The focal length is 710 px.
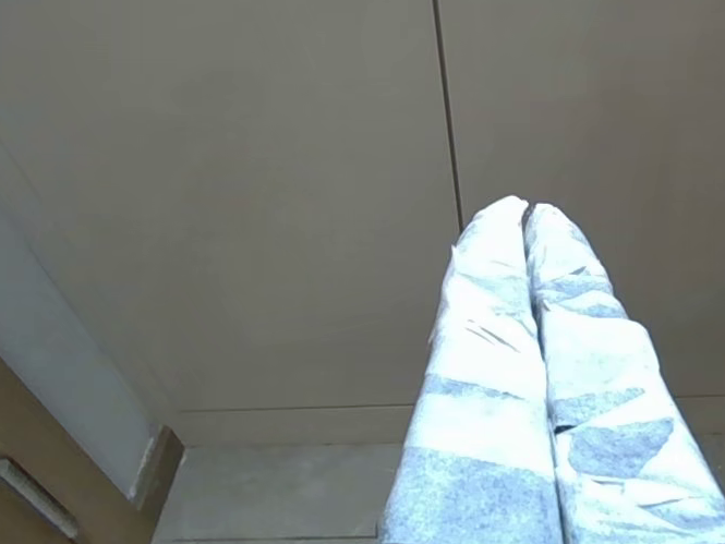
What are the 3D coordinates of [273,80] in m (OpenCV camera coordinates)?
(-0.080, -0.177, 0.668)

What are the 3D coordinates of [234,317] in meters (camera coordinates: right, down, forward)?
(-0.157, 0.057, 0.927)

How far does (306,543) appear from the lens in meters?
1.03

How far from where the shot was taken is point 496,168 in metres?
0.71

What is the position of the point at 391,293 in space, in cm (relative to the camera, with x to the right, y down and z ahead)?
(3.8, 2.6, 86.7)

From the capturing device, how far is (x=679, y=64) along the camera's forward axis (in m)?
0.60

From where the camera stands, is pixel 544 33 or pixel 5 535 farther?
pixel 5 535

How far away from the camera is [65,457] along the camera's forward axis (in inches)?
35.50

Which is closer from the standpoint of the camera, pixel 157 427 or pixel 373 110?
pixel 373 110

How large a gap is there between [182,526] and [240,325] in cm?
35.8

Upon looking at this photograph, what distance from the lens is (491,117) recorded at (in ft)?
2.20

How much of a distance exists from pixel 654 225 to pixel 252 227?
1.453 ft

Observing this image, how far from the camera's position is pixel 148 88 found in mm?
689

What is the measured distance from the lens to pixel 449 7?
59.6cm

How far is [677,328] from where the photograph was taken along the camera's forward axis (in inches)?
33.76

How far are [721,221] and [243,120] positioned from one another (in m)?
0.51

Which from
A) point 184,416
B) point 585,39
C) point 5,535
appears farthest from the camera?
point 184,416

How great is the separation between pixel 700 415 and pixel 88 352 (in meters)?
0.85

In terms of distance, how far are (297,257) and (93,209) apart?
0.22 metres

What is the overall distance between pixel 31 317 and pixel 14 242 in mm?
88

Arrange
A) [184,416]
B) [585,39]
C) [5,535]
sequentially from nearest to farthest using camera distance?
1. [585,39]
2. [5,535]
3. [184,416]

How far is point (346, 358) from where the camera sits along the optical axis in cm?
96.9

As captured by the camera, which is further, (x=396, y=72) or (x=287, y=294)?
(x=287, y=294)
